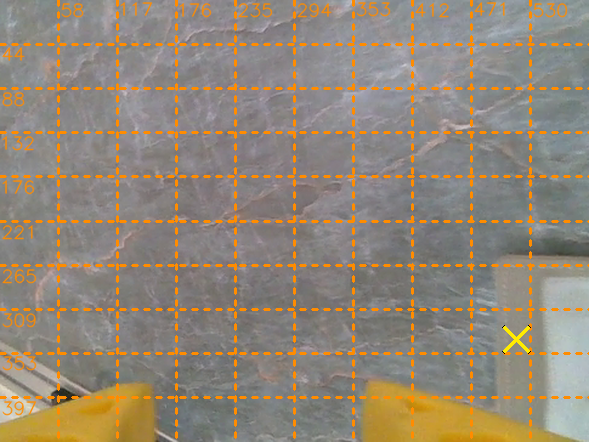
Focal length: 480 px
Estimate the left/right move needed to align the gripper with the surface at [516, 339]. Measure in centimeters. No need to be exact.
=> Right: 11 centimeters.
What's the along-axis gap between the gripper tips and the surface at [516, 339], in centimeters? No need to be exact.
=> 8 centimeters.
